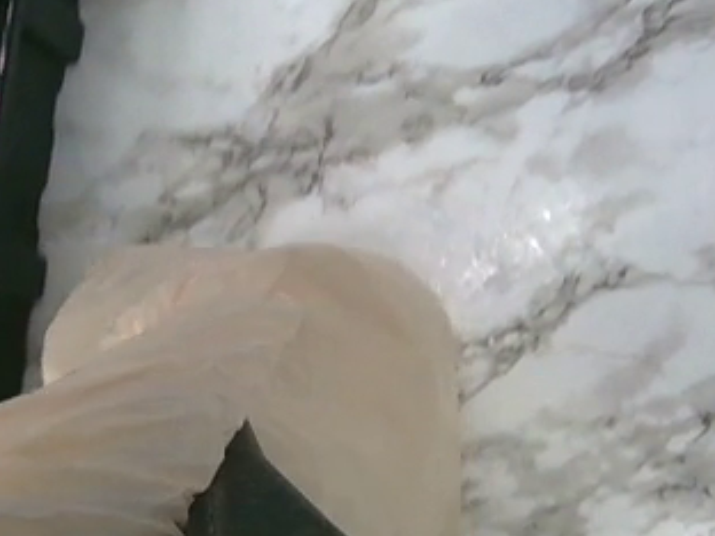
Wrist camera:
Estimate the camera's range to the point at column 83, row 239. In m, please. 0.427 m or so.
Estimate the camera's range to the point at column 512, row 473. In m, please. 0.386 m or so.
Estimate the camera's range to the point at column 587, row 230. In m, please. 0.393 m or so.
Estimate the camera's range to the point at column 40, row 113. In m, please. 0.408 m or so.
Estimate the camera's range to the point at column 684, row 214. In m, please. 0.388 m or so.
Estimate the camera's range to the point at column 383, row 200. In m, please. 0.407 m or so.
